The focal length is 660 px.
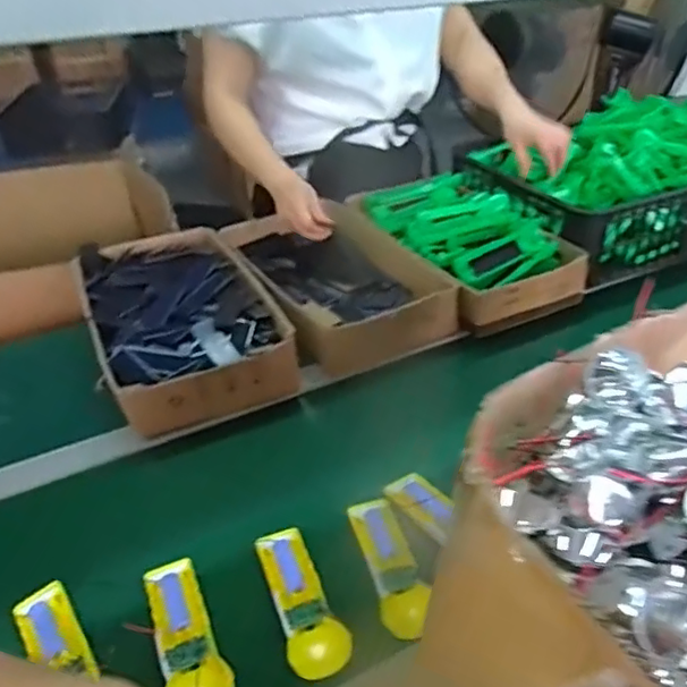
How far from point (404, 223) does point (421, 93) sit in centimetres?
28.5

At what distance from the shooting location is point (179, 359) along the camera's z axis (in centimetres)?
86.8

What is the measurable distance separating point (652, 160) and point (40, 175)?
144.0 cm

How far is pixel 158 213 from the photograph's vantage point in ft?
5.665

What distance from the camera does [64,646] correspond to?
556mm

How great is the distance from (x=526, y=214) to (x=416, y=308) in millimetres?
309

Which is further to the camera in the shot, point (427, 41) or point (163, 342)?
point (427, 41)

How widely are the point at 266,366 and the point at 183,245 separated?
1.152 feet

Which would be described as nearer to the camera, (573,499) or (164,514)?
(573,499)

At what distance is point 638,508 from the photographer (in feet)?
1.138

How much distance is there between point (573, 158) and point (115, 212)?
1215 millimetres

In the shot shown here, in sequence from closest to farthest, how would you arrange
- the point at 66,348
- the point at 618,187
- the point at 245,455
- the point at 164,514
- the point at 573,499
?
the point at 573,499 < the point at 164,514 < the point at 245,455 < the point at 66,348 < the point at 618,187

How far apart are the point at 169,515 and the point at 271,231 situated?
23.48 inches

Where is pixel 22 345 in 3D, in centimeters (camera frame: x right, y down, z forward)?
(-45.2, 0.8, 99.5)

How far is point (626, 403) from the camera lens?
0.418 meters

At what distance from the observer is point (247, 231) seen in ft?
3.822

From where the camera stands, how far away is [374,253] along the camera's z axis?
1.109 meters

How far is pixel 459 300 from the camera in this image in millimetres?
932

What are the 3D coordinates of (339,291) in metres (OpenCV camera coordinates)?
(-0.003, -0.084, 1.132)

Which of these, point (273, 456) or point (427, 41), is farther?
point (427, 41)

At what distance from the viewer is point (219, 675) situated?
532 millimetres

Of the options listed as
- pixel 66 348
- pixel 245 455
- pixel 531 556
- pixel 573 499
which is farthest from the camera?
pixel 66 348

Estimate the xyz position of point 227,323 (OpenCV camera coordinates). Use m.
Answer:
(-0.147, -0.022, 0.878)
